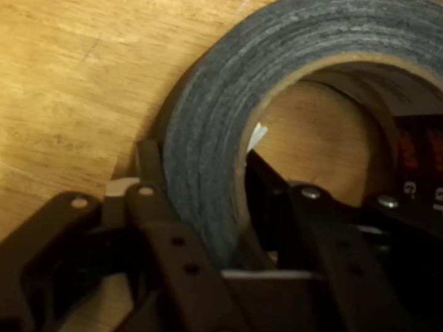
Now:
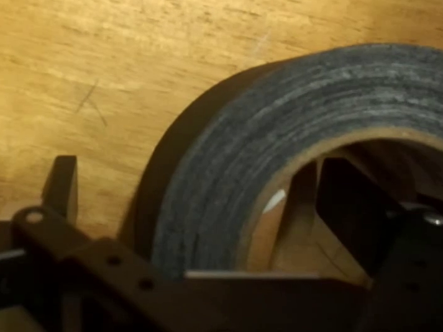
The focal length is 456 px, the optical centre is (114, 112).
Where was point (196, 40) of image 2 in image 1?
[187, 0]
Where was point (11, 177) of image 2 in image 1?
[26, 117]
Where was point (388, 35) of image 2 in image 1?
out of view
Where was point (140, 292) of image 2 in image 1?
on the gripper
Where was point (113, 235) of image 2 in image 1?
[113, 167]
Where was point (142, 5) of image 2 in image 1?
out of view
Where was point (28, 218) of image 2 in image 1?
on the gripper
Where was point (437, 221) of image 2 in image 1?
on the gripper
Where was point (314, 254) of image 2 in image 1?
hidden
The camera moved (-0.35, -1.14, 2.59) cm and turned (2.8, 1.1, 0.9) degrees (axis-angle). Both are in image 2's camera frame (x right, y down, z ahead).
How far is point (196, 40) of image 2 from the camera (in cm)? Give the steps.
Same point in image 1: (187, 0)
Lens distortion: small
With the camera's turn undone = (187, 0) rotated by (-2.8, -1.1, -0.9) degrees = (176, 23)
Parallax in x = 176 − 196 = -20 px
Pixels from centre = 176 − 114 = 62 px
Depth = (focal length × move right − pixels from centre × move ahead) / parallax = (456 × (-0.35) − 62 × 2.59) / (-20) = (-159.6 − 160.58) / (-20) = -320.18 / (-20) = 16.0 cm
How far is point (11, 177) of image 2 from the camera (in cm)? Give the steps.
Same point in image 1: (26, 117)
Lens distortion: small
With the camera's turn undone = (26, 117) rotated by (-2.8, -1.1, -0.9) degrees = (17, 141)
Parallax in y = 141 − 177 = -36 px
Pixels from centre = 141 − 112 = 29 px
Depth = (focal length × move down − pixels from centre × move ahead) / parallax = (456 × (-1.14) − 29 × 2.59) / (-36) = (-519.84 − 75.11) / (-36) = -594.95 / (-36) = 16.5 cm
